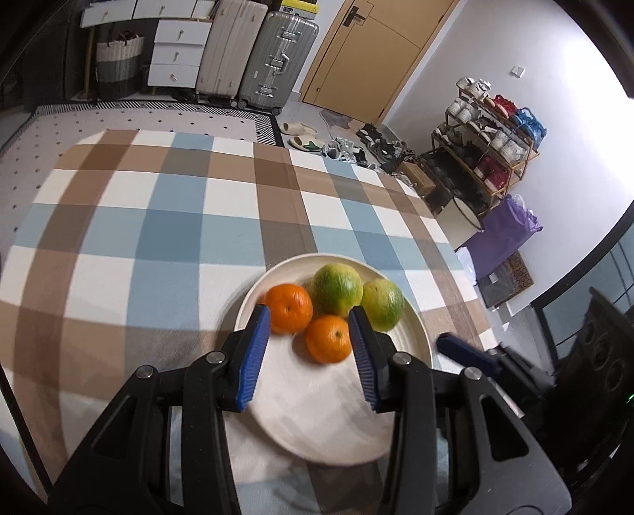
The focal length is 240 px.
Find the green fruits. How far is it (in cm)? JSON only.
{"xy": [338, 289], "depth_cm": 20.1}
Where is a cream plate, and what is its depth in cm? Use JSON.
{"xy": [412, 337], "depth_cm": 24.0}
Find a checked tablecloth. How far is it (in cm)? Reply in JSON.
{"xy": [178, 222], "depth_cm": 22.9}
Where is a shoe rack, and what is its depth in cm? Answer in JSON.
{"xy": [487, 139], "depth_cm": 107.7}
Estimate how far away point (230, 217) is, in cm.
26.2
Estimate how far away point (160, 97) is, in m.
1.19
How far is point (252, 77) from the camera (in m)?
1.29
